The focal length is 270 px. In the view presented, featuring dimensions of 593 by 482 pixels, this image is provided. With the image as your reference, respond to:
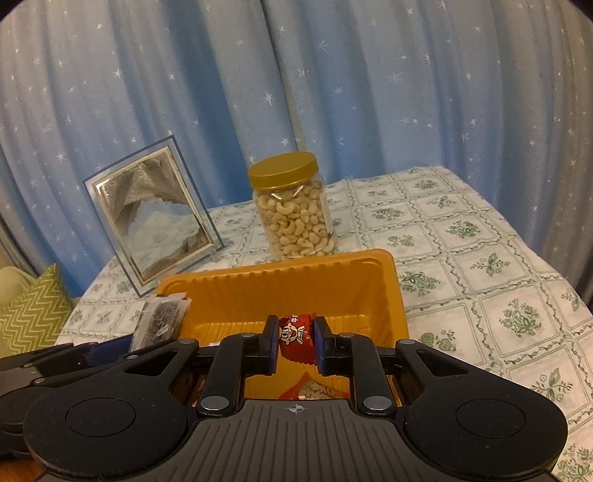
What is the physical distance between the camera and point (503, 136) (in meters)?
0.549

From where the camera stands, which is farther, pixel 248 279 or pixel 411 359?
pixel 248 279

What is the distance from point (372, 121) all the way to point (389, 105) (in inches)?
2.38

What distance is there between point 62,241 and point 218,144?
801 mm

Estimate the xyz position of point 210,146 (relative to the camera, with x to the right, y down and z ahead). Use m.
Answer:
(-0.212, -0.275, 0.630)

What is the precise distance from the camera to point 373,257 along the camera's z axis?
25.5cm

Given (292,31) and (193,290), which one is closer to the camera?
(193,290)

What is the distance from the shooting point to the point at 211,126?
0.609m

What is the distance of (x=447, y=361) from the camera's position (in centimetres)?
7.2

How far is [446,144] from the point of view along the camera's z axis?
57.5cm

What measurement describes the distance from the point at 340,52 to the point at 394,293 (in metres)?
0.560

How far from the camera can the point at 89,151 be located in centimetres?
60.7

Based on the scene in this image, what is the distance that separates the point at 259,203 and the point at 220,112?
15.45 inches

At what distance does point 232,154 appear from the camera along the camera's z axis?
0.649 metres

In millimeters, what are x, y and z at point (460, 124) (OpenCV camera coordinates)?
(431, -345, 566)

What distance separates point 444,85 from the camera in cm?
50.6

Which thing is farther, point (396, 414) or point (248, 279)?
point (248, 279)
